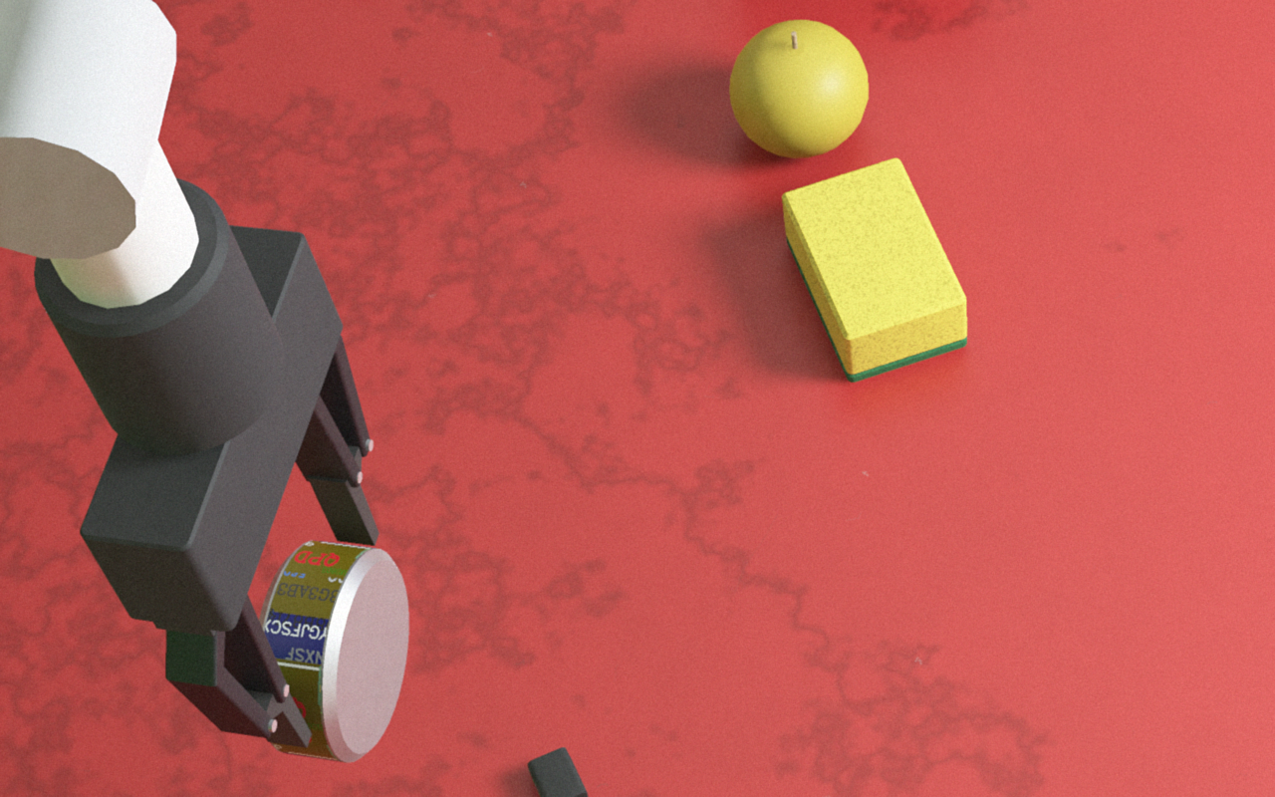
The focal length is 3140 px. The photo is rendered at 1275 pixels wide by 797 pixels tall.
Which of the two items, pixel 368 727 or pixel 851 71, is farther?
pixel 851 71

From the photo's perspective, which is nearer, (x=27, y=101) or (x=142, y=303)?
(x=27, y=101)

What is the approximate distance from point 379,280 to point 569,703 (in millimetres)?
258

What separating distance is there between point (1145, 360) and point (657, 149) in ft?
0.878

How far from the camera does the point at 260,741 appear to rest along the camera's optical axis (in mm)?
1388

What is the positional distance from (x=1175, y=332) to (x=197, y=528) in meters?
0.575

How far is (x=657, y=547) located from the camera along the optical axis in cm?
142.3

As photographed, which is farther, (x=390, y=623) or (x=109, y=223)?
(x=390, y=623)

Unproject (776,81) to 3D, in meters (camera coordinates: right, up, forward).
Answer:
(0.066, 0.151, 1.495)

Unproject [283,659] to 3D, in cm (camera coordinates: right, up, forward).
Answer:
(-13.6, -10.0, 120.2)

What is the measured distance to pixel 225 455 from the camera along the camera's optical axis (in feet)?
3.504

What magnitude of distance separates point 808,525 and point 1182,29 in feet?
1.115

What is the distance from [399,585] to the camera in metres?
1.257

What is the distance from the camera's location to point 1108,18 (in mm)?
1570

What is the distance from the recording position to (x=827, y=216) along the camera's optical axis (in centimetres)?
147.1

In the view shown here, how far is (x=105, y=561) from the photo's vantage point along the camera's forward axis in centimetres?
106.9

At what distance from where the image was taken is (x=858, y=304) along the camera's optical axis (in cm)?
144.1
